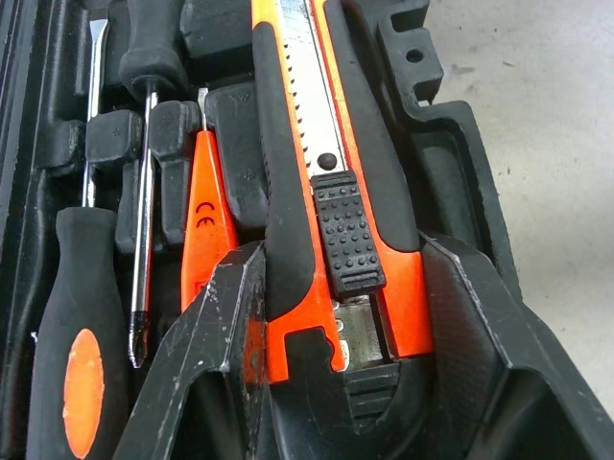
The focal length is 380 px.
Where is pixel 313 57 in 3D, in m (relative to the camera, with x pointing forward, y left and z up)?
(0.117, -0.001, 0.054)

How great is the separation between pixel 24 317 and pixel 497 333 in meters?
0.125

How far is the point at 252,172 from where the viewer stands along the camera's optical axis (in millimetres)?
113

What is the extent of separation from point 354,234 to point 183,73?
0.092 m

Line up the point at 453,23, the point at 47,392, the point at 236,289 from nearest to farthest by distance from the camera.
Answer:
the point at 236,289 → the point at 47,392 → the point at 453,23

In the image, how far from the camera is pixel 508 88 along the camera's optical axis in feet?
0.429

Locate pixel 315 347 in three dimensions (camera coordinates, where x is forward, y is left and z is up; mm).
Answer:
(88, -2, -27)

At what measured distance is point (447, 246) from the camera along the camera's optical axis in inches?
3.59

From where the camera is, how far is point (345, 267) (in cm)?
9.5

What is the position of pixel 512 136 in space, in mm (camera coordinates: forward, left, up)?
(125, -68, 32)

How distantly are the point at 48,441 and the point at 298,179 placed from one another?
0.091 metres

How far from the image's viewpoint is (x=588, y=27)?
0.440ft

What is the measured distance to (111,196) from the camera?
0.130m

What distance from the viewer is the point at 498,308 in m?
0.066

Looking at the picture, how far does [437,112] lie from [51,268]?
0.415ft

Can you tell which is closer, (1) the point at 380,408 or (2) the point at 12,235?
(1) the point at 380,408

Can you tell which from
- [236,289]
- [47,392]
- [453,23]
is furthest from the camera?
[453,23]

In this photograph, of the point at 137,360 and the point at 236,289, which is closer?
the point at 236,289

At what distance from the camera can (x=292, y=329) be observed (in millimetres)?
90

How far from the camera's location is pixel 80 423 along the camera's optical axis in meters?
0.094

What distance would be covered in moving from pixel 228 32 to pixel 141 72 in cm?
3.5

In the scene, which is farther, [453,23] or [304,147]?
[453,23]
